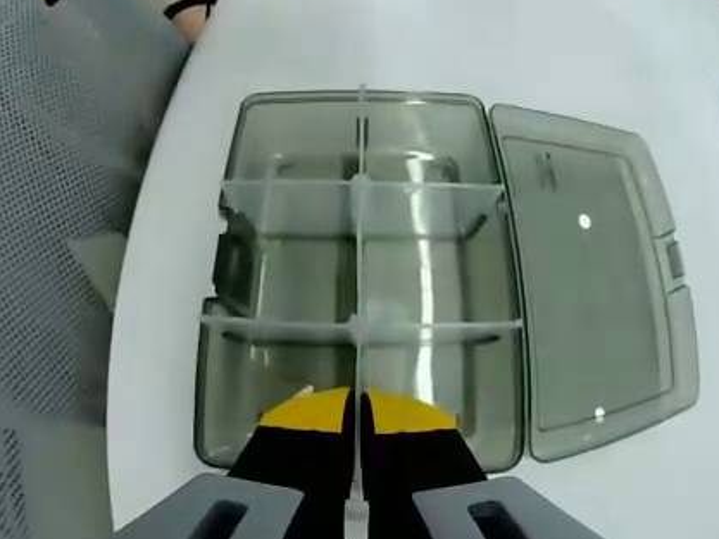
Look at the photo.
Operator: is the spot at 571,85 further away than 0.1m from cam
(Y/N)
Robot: Y
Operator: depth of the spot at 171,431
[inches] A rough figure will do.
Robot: Around 6in.
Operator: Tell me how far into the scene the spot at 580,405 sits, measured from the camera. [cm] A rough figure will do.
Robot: 13cm from the camera.
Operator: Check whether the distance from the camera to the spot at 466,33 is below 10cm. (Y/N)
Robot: N
